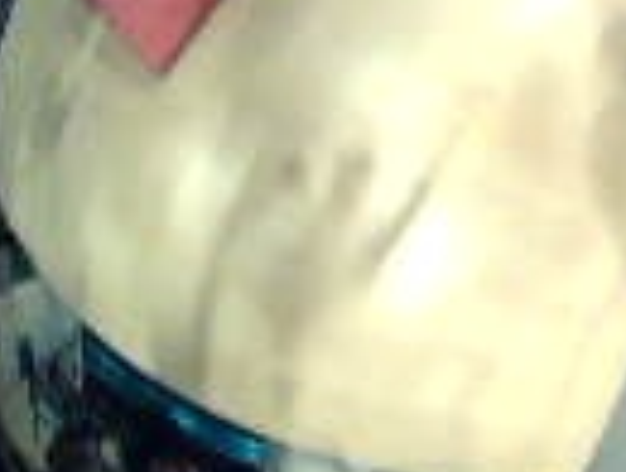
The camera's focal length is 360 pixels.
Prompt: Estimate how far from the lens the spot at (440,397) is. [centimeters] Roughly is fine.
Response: 39 centimeters.

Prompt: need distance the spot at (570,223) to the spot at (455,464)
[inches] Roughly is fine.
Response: 13 inches.

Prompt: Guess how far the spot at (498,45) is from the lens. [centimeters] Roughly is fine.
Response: 32 centimeters.

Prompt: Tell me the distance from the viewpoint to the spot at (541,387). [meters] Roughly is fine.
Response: 0.37 meters.

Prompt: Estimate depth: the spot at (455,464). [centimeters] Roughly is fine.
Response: 41 centimeters.

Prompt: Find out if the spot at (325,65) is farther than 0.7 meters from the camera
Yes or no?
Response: No.

